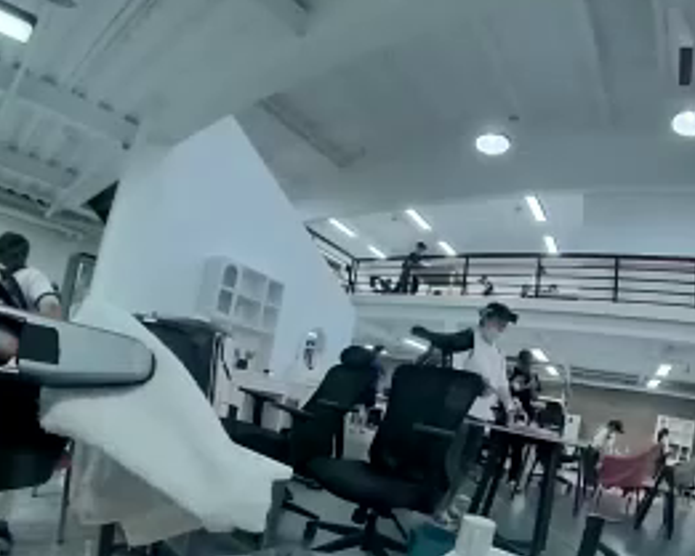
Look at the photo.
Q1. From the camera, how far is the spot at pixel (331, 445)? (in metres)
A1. 2.0 meters.

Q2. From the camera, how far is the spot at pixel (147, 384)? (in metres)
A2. 0.2 meters.

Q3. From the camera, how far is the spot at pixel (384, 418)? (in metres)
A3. 2.2 meters.

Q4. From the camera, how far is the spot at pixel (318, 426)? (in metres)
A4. 2.0 meters.

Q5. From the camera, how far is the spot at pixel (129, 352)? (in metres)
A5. 0.2 meters.

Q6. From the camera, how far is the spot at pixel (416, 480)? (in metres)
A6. 1.8 meters.

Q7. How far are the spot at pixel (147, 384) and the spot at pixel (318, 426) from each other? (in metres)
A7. 2.0 meters.

